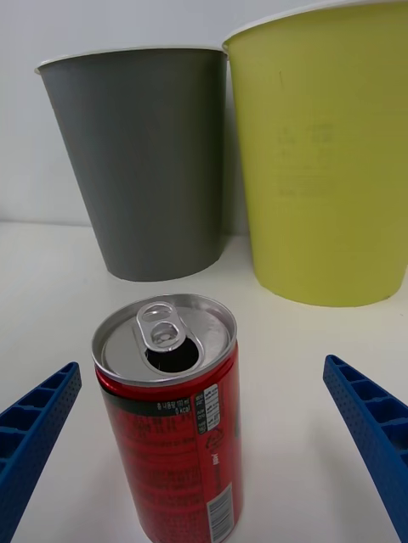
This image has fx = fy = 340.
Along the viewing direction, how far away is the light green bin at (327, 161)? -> Approx. 24.8 cm.
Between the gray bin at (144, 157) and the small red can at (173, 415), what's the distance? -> Approx. 26.9 cm.
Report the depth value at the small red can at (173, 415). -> Approx. 10.4 cm.
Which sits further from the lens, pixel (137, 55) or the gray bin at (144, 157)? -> The gray bin at (144, 157).
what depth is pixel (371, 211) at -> Approx. 26.3 cm.
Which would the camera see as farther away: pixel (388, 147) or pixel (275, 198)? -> Pixel (275, 198).
